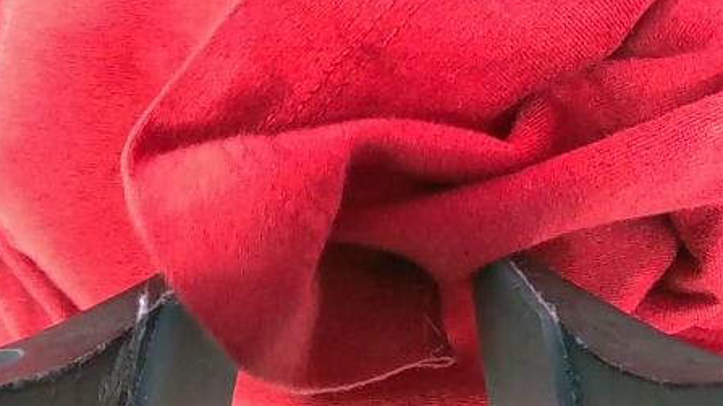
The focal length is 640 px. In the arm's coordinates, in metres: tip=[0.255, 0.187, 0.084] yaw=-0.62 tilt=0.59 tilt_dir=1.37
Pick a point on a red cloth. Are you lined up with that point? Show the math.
Red cloth: at (618, 68)
Where the gripper would land: (360, 236)
Error right in the image: about 0.053 m
Error up in the image: about 0.041 m
Image right, in the arm's axes = (cos(yaw), sin(yaw)) = (cos(-0.62), sin(-0.62)) = (0.814, -0.581)
Image up, in the arm's axes = (-sin(yaw), cos(yaw)) = (0.581, 0.814)
Move = error right * image right + error up * image up = 0.053 * (0.814, -0.581) + 0.041 * (0.581, 0.814) = (0.067, 0.003) m
New position = tip + move = (0.255, 0.187) + (0.067, 0.003) = (0.322, 0.190) m
Length of the move = sqrt(0.067^2 + 0.003^2) = 0.067 m
Lined up (within 0.02 m)? 0.067 >= 0.02, so no
